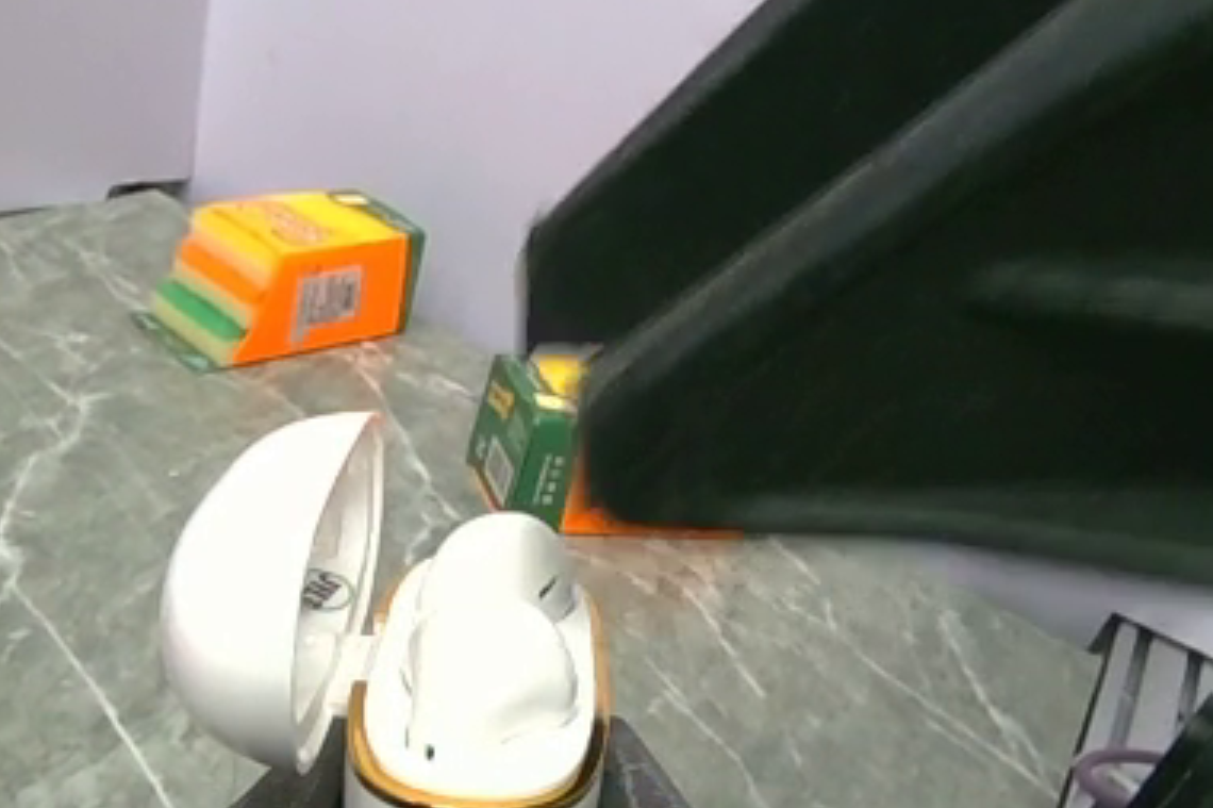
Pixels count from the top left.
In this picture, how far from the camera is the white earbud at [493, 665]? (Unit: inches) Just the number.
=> 4
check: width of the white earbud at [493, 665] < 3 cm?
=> yes
